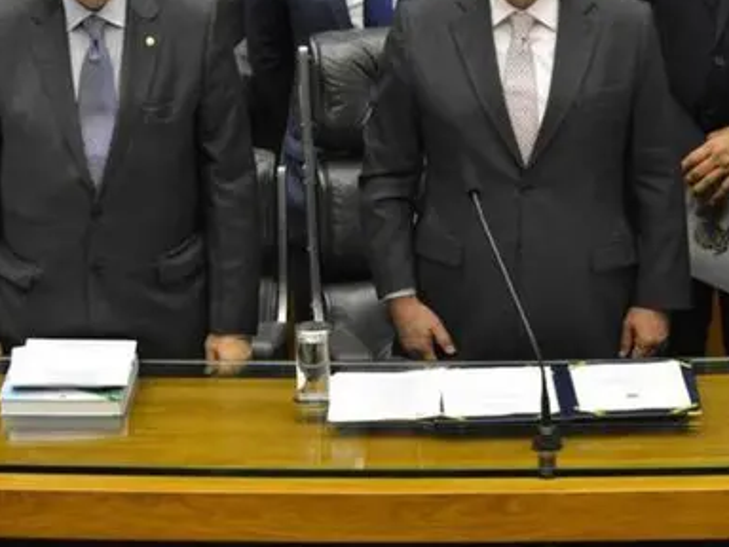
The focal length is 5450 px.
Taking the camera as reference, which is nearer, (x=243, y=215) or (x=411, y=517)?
(x=411, y=517)

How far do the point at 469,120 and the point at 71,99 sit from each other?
709 mm

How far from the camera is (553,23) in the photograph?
31.2 ft

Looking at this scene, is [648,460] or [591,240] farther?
[591,240]

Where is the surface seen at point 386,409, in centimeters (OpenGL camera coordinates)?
(3, -20, -816)

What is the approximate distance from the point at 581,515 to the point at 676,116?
9.40 ft

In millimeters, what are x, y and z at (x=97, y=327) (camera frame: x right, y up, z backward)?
(-475, -96, -9713)

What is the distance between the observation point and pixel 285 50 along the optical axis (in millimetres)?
11278

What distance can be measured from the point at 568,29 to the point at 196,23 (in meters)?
0.68

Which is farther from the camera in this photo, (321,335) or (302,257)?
(302,257)

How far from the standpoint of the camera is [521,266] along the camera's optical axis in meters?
9.51

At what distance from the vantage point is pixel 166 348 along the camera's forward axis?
982cm

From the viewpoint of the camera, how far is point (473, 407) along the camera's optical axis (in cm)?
811

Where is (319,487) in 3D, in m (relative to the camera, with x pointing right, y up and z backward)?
(-0.06, -0.30, -7.72)

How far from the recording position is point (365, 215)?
9626mm

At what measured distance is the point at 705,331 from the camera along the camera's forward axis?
11.0 m

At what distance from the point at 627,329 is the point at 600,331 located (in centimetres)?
6

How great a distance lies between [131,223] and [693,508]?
2241mm

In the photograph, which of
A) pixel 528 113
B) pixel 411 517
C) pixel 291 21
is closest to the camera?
pixel 411 517

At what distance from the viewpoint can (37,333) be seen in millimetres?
9711

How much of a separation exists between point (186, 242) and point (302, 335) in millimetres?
1382

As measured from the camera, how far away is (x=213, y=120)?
9.66m

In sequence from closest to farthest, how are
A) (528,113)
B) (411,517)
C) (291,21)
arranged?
(411,517) < (528,113) < (291,21)
